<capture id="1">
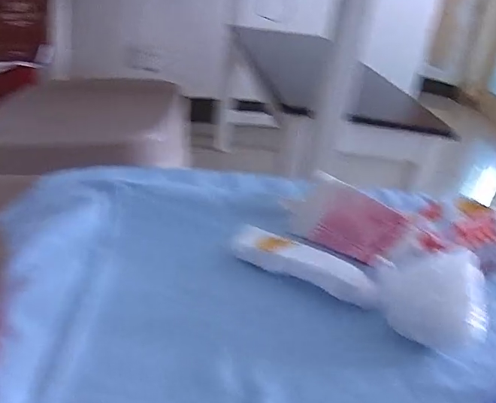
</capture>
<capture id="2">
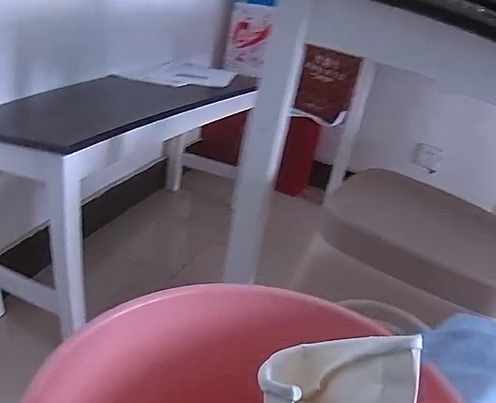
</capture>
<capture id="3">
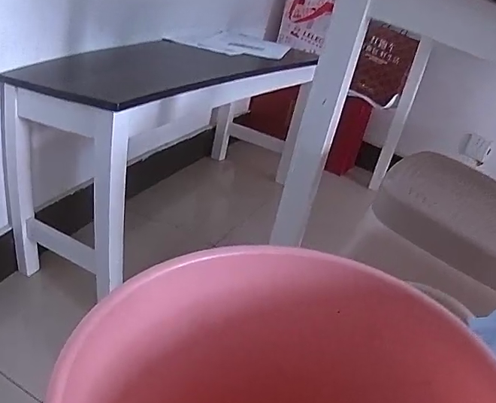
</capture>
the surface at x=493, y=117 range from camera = 157 cm
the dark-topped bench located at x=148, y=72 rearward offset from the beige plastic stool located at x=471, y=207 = 32 cm
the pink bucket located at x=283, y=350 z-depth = 27 cm
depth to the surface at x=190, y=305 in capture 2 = 26 cm
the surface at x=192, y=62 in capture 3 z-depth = 98 cm
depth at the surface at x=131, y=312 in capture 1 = 25 cm
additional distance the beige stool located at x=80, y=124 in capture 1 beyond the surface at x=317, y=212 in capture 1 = 21 cm
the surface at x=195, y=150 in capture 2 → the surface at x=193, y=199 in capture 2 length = 23 cm
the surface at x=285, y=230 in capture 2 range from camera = 155 cm
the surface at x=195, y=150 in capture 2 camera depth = 178 cm
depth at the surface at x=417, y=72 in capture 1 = 193 cm
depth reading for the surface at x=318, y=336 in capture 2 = 27 cm
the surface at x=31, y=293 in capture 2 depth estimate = 86 cm
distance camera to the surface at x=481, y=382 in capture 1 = 24 cm
